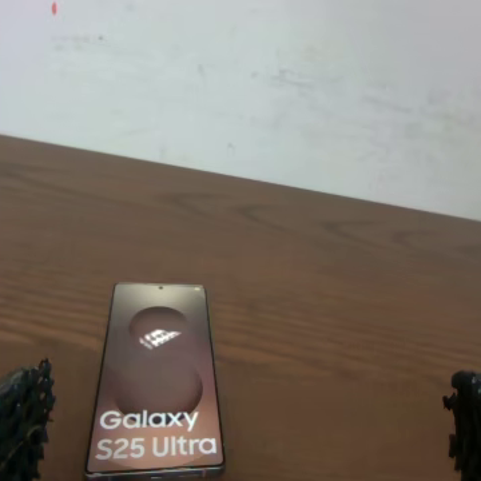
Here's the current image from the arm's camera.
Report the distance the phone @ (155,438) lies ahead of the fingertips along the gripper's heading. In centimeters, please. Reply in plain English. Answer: The along-axis distance from the fingertips to the phone @ (155,438) works out to 10.2 cm.
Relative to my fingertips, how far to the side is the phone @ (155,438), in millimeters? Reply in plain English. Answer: The arm's lateral step to align the jaws with the phone @ (155,438) is 60 mm to the left.
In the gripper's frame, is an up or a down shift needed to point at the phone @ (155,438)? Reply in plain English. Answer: In the end effector's frame, pointing straight at the phone @ (155,438) requires the gripper to move down.
